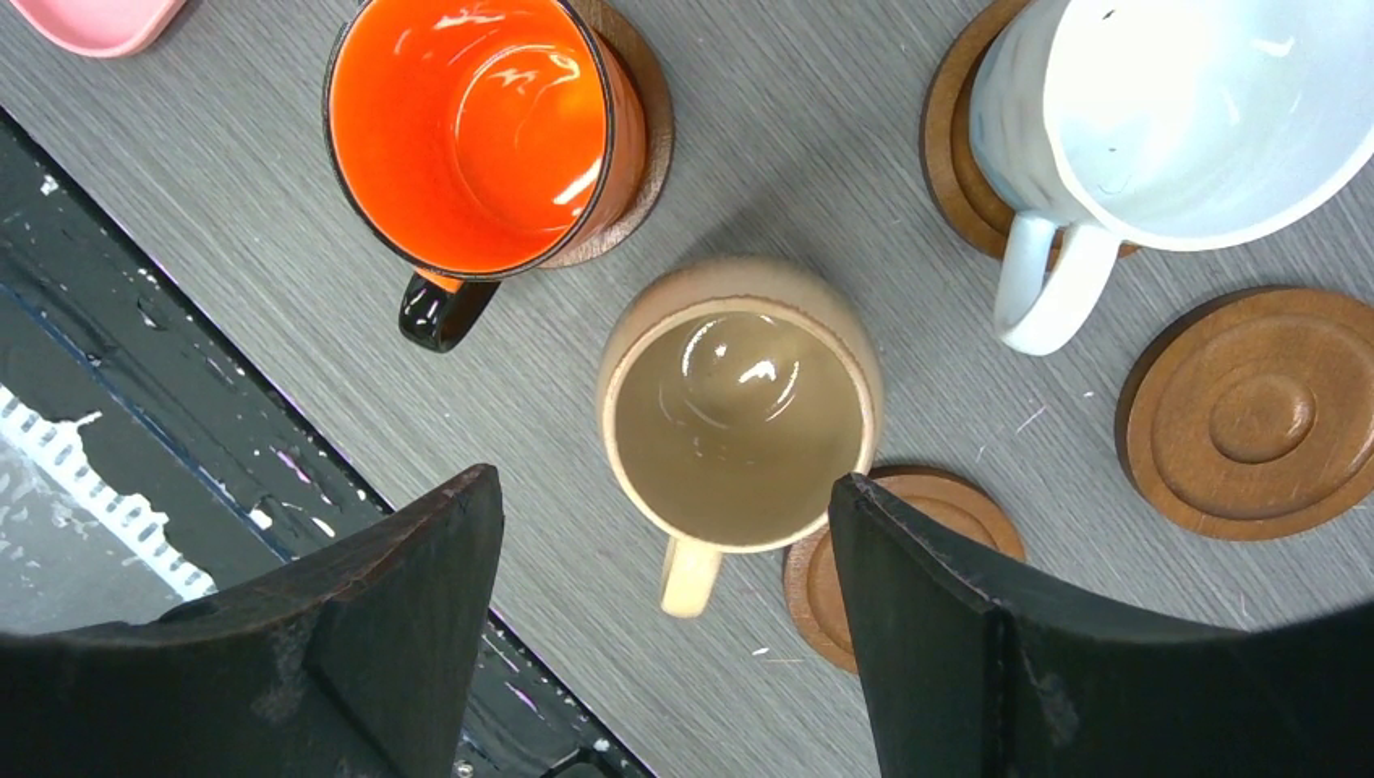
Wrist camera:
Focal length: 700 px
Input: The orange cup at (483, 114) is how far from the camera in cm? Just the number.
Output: 27.5
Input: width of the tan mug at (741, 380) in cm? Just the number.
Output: 9.0
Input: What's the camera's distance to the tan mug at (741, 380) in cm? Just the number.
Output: 30.2
